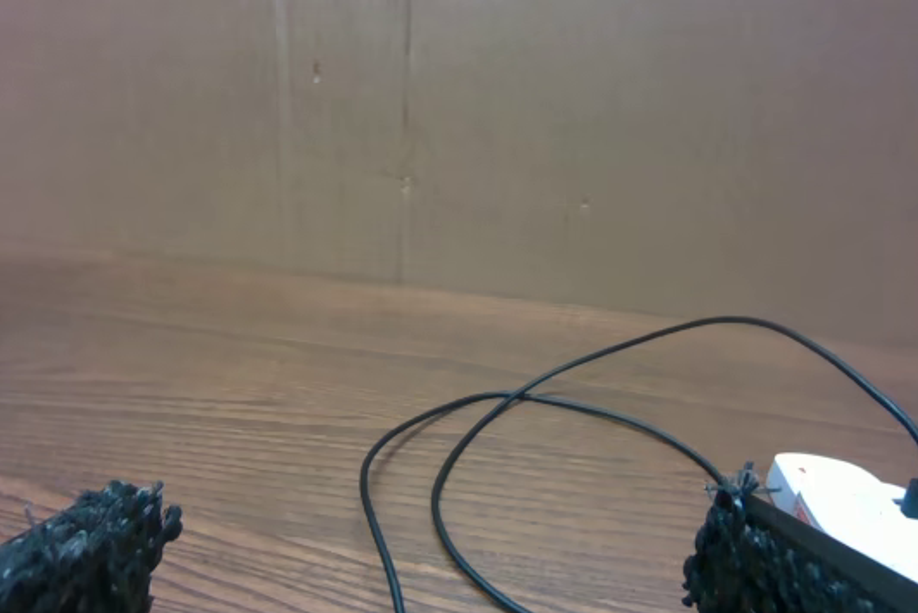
The side-to-side move that centers the gripper on the socket at (865, 510) is 21.5 centimeters right.
Measured along the approach axis, the fingertips are short of the socket at (865, 510) by 14.2 centimeters.
